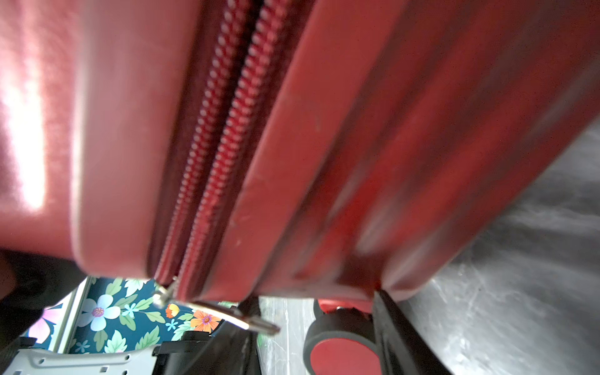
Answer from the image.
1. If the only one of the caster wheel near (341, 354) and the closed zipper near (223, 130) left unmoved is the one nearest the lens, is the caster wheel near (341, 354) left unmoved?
no
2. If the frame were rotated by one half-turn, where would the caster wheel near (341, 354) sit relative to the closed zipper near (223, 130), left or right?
left
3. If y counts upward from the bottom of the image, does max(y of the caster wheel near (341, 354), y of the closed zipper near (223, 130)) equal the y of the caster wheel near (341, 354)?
no
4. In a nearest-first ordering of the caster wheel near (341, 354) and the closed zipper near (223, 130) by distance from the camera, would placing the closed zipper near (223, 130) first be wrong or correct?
correct
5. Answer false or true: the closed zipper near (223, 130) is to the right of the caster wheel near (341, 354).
false
